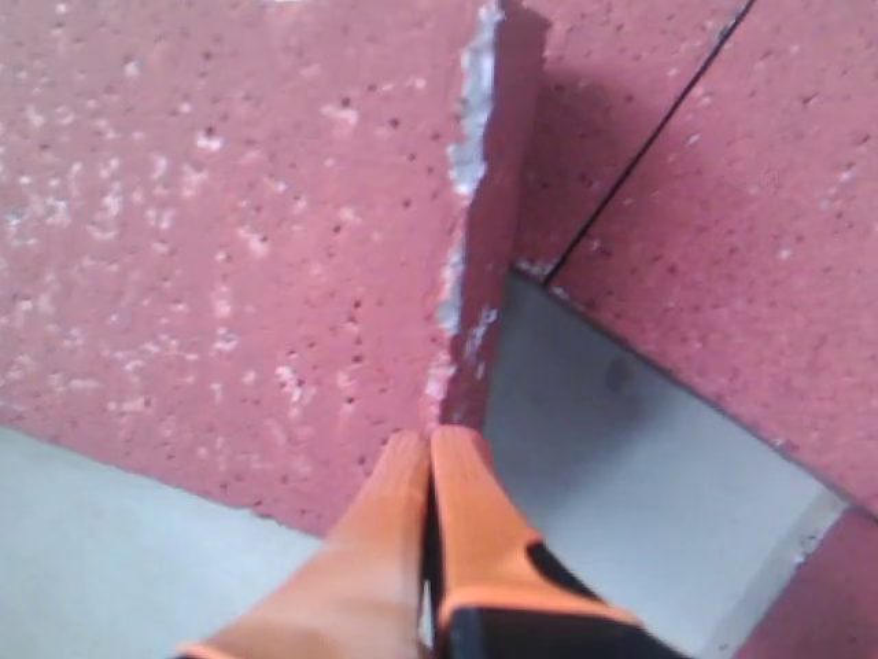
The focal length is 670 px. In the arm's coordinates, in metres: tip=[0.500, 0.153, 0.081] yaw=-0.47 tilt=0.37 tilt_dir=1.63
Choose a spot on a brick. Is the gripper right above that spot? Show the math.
Brick: at (730, 260)
Where the gripper would land: (489, 390)
Offset right in the picture ~ 0.060 m
Offset up in the picture ~ 0.042 m
Picture right, in the arm's axes = (cos(yaw), sin(yaw)) = (cos(-0.47), sin(-0.47)) = (0.892, -0.453)
Picture up, in the arm's axes = (-sin(yaw), cos(yaw)) = (0.453, 0.892)
Move = offset right * picture right + offset up * picture up = 0.060 * (0.892, -0.453) + 0.042 * (0.453, 0.892) = (0.073, 0.010) m
Target = tip + move = (0.500, 0.153) + (0.073, 0.010) = (0.573, 0.163) m
Length of the move = sqrt(0.073**2 + 0.010**2) = 0.074 m
Lined up (within 0.02 m)? 0.074 >= 0.02, so no
